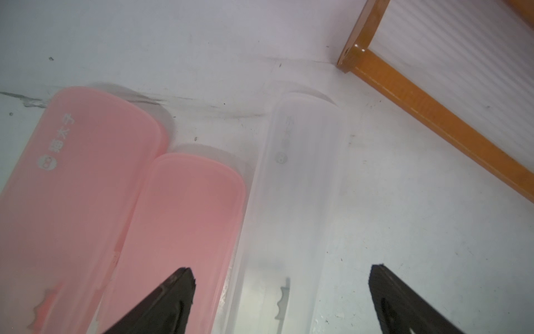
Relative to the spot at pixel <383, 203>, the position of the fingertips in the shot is lower.
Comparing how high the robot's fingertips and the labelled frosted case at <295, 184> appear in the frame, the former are lower.
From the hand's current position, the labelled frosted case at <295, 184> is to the right.
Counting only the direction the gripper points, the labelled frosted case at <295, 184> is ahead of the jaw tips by 8.3 cm.
